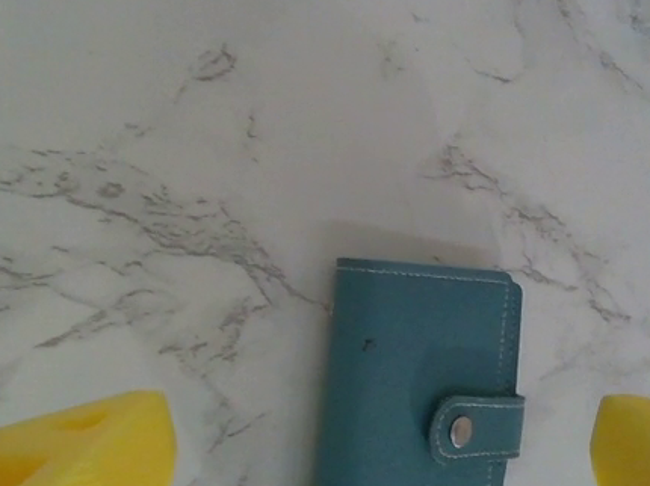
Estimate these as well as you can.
For the log: distance between the point at (475, 323) and the wallet at (417, 432), in cm? Tell me briefly.
approx 4.0 cm
Estimate the camera's range to the wallet at (417, 432). (in cm) Tell me briefly.
Looks like 17.9 cm.
Tell me the distance between the point at (614, 350) and the point at (18, 439). (in cm) Tell me briefly.
Somewhere around 23.8 cm.
Is the point at (68, 234) farther from the camera than the point at (254, 485)? (yes/no)
No.
